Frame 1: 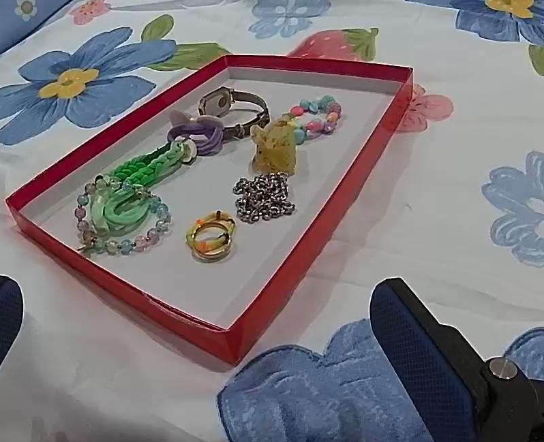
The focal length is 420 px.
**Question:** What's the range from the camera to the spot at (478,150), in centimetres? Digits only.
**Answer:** 28.2

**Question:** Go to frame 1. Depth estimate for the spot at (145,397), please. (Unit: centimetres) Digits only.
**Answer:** 15.4

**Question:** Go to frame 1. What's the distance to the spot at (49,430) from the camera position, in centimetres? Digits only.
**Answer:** 14.9

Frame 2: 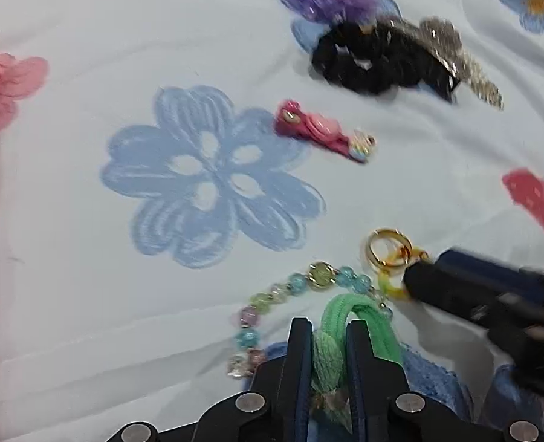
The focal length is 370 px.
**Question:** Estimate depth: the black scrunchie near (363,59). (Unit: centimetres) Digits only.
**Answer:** 23.4

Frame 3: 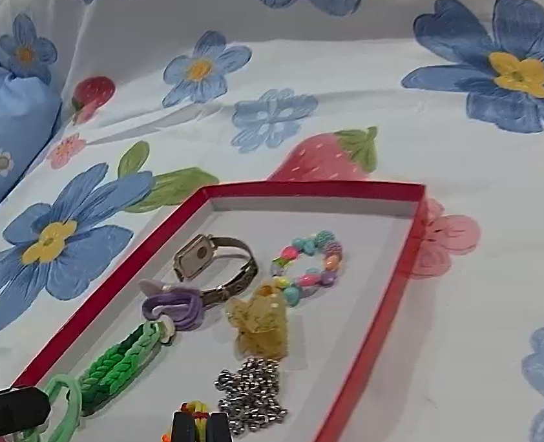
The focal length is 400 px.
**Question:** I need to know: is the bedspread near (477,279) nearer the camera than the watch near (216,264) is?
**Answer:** Yes.

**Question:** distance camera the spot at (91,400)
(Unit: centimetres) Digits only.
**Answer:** 21.2

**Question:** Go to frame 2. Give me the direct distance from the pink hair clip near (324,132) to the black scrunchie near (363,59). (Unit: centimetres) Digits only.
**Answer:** 7.7

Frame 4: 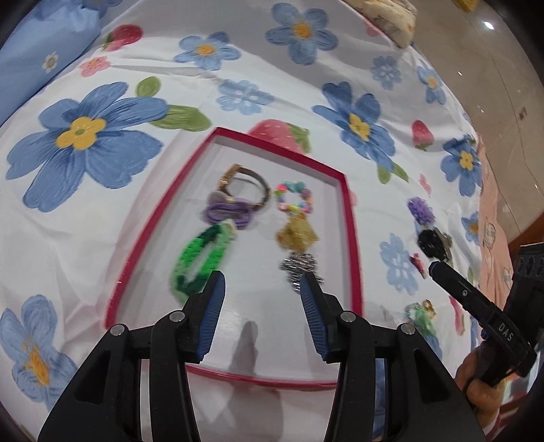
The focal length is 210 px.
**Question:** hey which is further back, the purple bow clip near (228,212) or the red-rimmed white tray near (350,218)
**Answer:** red-rimmed white tray

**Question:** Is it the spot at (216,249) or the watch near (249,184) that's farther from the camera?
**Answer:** watch near (249,184)

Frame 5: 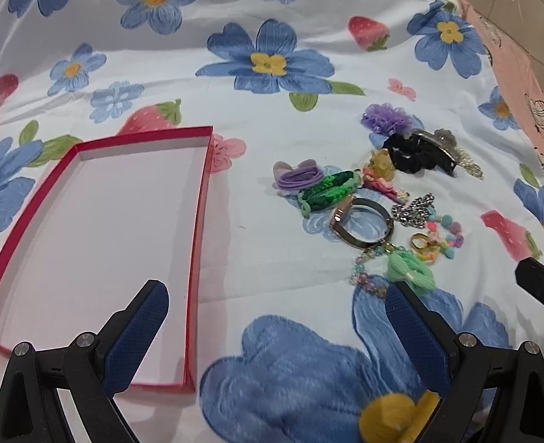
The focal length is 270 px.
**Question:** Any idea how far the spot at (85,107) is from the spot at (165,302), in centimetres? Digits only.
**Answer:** 46.5

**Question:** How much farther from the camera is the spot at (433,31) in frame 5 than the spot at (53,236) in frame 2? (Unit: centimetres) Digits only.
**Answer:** 33.1

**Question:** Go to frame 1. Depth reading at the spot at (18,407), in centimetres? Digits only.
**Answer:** 15.3

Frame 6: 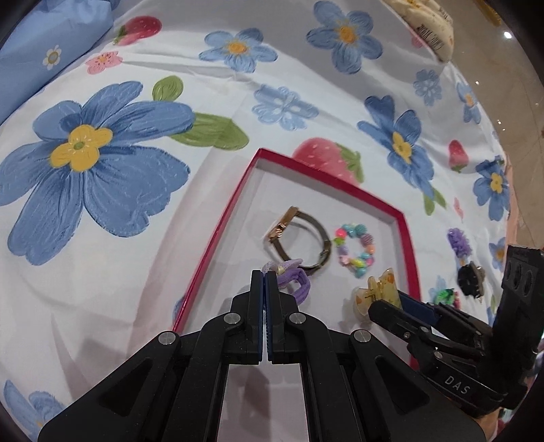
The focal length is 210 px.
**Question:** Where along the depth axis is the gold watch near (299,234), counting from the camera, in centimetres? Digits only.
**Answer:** 19.9

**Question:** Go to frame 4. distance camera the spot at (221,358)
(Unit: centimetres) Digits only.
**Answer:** 13.9

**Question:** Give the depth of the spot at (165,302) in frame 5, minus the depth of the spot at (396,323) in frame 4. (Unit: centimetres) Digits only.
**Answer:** -10.7

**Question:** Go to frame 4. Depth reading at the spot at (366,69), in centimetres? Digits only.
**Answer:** 39.8

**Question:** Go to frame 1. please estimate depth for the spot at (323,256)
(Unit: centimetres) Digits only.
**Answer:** 23.0

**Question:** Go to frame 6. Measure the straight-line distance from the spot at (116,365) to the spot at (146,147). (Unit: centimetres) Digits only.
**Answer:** 20.0

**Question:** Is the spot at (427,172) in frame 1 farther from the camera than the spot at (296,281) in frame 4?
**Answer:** Yes.

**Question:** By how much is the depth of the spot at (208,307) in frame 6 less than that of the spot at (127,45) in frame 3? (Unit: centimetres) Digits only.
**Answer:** 44.8

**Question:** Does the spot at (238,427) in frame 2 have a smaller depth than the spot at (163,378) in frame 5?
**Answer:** Yes.

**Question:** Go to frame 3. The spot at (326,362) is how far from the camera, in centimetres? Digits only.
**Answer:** 20.2

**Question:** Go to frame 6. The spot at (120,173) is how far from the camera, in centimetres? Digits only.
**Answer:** 16.2

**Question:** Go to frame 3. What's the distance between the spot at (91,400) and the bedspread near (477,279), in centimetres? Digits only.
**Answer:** 25.2

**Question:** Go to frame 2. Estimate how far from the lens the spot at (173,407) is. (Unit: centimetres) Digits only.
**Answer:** 11.8

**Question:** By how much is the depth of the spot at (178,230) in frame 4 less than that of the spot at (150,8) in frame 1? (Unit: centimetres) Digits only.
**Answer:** 38.5

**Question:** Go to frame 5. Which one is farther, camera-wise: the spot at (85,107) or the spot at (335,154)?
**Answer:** spot at (85,107)

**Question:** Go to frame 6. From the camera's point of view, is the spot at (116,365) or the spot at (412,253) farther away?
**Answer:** spot at (412,253)

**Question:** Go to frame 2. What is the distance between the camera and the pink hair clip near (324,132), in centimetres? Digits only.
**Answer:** 20.1

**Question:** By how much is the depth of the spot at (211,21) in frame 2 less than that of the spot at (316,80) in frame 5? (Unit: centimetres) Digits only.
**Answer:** 22.0

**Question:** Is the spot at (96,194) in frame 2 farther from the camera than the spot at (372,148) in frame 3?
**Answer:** No.

